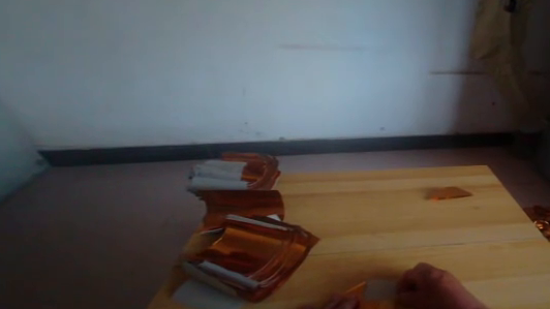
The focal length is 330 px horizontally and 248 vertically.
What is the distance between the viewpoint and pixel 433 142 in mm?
1767

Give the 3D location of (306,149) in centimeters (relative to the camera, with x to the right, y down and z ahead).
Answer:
(16.9, -3.9, 192.1)

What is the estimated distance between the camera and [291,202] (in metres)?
0.689

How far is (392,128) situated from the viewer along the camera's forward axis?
5.604 ft

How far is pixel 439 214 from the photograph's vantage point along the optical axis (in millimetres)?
550

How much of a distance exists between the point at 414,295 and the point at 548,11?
5.690 feet

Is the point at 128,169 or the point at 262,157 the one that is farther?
the point at 128,169

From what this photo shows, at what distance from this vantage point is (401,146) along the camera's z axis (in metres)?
1.854

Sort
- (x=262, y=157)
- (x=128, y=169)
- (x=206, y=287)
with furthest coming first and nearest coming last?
1. (x=128, y=169)
2. (x=262, y=157)
3. (x=206, y=287)

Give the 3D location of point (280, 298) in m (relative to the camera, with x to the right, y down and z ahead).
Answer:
(0.006, 0.258, 0.465)

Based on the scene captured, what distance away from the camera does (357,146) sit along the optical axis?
1868 mm

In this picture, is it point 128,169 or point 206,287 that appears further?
point 128,169

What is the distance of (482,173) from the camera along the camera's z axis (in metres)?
0.648

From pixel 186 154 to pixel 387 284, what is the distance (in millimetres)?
1729

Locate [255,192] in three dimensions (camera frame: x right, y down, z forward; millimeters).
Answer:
(-32, 93, 658)

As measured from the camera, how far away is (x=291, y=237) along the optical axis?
54.7 centimetres

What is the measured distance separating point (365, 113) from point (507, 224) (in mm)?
1271

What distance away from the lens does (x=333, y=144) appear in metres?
1.864

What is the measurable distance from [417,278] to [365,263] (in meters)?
0.115

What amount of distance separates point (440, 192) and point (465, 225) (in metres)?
0.123

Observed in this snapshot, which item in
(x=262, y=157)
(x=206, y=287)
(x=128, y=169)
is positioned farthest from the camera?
(x=128, y=169)

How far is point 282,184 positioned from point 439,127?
1382 millimetres
